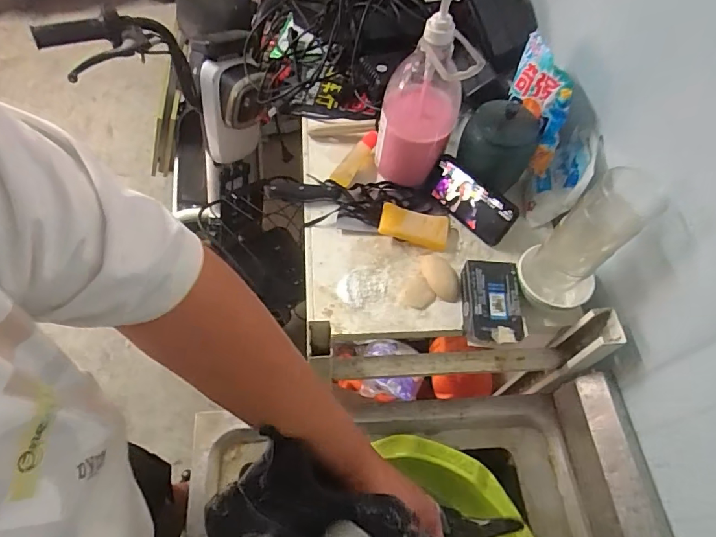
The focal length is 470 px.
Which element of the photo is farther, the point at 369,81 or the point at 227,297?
the point at 369,81

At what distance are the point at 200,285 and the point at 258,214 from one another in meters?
0.774

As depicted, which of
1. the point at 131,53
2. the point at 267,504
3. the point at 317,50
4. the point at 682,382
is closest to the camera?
the point at 267,504

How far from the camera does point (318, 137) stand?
843 millimetres

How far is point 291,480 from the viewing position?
39.4 cm

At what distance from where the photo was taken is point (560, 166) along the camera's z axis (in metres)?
0.728

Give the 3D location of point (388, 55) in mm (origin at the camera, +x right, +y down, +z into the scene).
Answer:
(56, -394, 871)

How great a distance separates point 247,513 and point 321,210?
47.7 cm

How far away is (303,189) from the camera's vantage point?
30.11 inches

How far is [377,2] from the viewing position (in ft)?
2.845

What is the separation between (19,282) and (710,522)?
0.687m

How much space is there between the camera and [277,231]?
1.233 m

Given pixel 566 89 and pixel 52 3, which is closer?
pixel 566 89

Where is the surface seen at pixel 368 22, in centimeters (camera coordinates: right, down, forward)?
(1.8, -42.8, 81.7)

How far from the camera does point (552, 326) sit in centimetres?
67.8

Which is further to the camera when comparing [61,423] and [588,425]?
[588,425]

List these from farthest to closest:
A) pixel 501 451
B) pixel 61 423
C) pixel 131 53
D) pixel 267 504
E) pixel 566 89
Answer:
pixel 131 53, pixel 501 451, pixel 566 89, pixel 267 504, pixel 61 423

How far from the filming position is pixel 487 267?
2.242 ft

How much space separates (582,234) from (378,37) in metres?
0.505

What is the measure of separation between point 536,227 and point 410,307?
249 mm

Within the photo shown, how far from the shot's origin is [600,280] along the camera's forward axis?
2.114 feet

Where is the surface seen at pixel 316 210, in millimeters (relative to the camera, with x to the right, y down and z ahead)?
(-68, -94, 755)

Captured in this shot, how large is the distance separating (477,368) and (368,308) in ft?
0.598
